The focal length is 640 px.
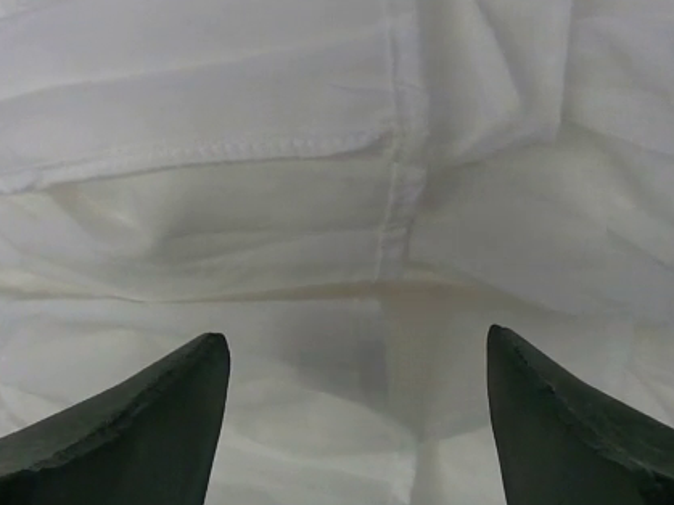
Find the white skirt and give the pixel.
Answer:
[391,114]

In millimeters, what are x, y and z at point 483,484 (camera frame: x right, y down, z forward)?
(56, 89, 238)

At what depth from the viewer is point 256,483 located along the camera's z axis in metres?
0.260

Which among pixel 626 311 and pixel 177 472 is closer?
pixel 177 472

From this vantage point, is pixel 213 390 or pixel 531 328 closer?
pixel 213 390

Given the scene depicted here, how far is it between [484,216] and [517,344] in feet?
0.272

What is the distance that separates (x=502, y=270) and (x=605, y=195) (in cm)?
4.0

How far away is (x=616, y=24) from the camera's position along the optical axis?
0.186m

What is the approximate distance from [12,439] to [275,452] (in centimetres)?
17.3

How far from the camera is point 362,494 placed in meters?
0.252

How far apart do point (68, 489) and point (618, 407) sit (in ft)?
0.250

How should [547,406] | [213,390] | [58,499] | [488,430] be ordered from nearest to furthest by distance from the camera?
1. [58,499]
2. [547,406]
3. [213,390]
4. [488,430]

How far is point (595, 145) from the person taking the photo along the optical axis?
0.196 metres

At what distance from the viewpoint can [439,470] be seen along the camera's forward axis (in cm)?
24.1

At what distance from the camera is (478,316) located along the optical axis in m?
0.216

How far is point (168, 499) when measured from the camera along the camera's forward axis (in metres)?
0.109

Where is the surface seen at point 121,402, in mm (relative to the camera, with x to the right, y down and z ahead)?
(-34, 24, 102)

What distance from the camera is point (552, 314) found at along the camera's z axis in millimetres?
210
